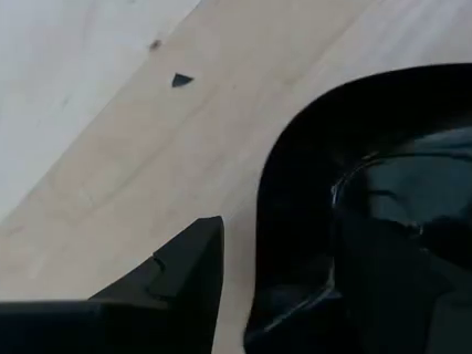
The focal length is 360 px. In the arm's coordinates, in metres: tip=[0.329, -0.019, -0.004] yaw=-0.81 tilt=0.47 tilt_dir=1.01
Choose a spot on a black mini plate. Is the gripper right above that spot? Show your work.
Black mini plate: at (437, 177)
Spot straight below the gripper: (274, 219)
Gap right in the picture ≈ 0.049 m
Gap up in the picture ≈ 0.013 m
Picture right, in the arm's axes = (cos(yaw), sin(yaw)) = (cos(-0.81), sin(-0.81)) = (0.689, -0.724)
Picture up, in the arm's axes = (-sin(yaw), cos(yaw)) = (0.724, 0.689)
Move = gap right × picture right + gap up × picture up = 0.049 × (0.689, -0.724) + 0.013 × (0.724, 0.689) = (0.043, -0.027) m
Target = tip + move = (0.329, -0.019) + (0.043, -0.027) = (0.372, -0.046) m
Length of the move = √(0.043² + (-0.027)²) = 0.051 m
Lined up (within 0.02 m)? 0.051 ≥ 0.02, so no
